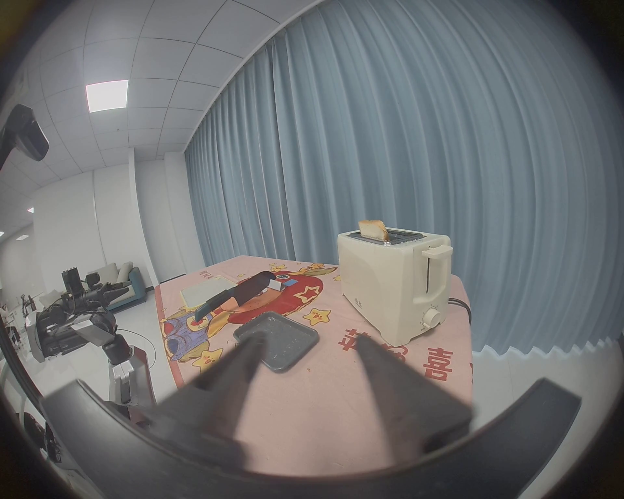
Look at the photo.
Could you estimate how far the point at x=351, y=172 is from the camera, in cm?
It's about 95.5 cm away.
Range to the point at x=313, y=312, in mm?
I'd estimate 367 mm.
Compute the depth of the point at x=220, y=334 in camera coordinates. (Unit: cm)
Somewhere near 31.9 cm.
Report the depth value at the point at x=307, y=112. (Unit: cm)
About 102.1 cm from the camera.
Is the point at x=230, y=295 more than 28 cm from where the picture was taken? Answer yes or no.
Yes
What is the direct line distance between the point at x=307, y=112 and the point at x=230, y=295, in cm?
Roughly 128.9 cm in a straight line.
